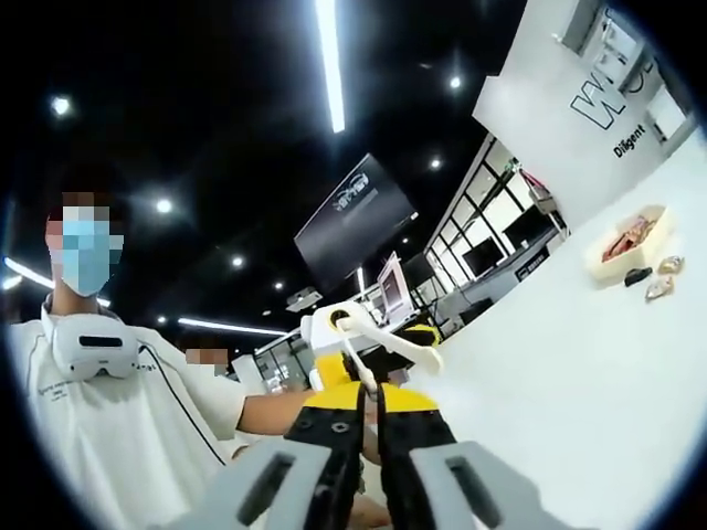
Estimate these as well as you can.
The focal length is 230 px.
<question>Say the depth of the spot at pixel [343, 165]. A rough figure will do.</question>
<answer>2.6 m</answer>
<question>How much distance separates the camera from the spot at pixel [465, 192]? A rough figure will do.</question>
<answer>4.0 m</answer>
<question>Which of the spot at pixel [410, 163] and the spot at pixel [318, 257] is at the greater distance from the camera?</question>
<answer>the spot at pixel [410, 163]</answer>
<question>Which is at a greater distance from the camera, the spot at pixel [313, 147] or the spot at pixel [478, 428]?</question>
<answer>the spot at pixel [313, 147]</answer>
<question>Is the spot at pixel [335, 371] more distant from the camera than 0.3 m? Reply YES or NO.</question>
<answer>NO</answer>
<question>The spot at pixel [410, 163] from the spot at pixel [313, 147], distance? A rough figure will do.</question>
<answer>1.6 m</answer>
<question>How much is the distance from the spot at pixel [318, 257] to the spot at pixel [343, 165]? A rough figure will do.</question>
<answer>2.0 m</answer>
